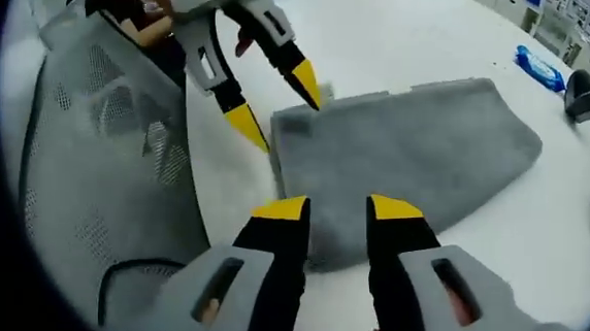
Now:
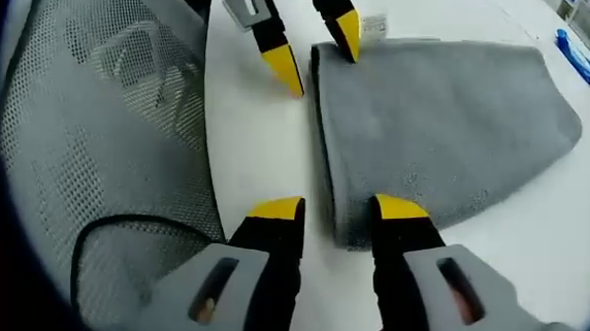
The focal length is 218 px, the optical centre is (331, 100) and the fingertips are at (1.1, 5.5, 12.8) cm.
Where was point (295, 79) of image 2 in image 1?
[258, 136]
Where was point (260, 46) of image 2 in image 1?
[222, 108]
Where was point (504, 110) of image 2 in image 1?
[457, 144]
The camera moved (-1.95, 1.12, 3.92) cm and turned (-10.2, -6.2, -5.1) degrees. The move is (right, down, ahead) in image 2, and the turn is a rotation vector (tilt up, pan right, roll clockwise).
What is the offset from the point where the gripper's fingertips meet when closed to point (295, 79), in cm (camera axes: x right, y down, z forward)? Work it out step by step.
Match in image 1: (258, 136)
Lens distortion: too large to triangulate
Depth by eye ≈ 17.6 cm
Right of the camera = (x - centre x) * depth / focal length = (295 - 331) * 17.6 / 218 = -2.9 cm
Down from the camera = (y - centre y) * depth / focal length = (79 - 100) * 17.6 / 218 = -1.7 cm
From the fingertips = (right, down, depth) - fingertips = (-2.9, -1.7, 17.6) - (1.1, 5.5, 12.8) = (-4.0, -7.2, 4.8) cm
Would the fingertips close on that exact spot? no
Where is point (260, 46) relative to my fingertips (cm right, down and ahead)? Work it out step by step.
Match in image 1: (222, 108)
Lens distortion: too large to triangulate
Depth by eye ≈ 15.5 cm
Right of the camera ≈ -5.3 cm
Down from the camera ≈ -4.1 cm
From the fingertips = (right, down, depth) - fingertips = (-5.3, -4.1, 15.5) - (1.1, 5.5, 12.8) = (-6.4, -9.6, 2.7) cm
Would the fingertips close on that exact spot? no
